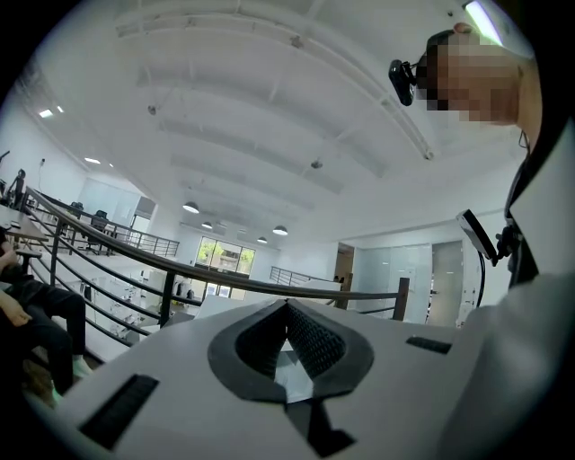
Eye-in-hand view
Pixel (x=367, y=231) has a depth from the camera of 3.29m.
Along the camera's viewing axis, pixel (x=241, y=181) is 4.61m out.
The distance between the lens and pixel (x=367, y=187) is 3.53m.
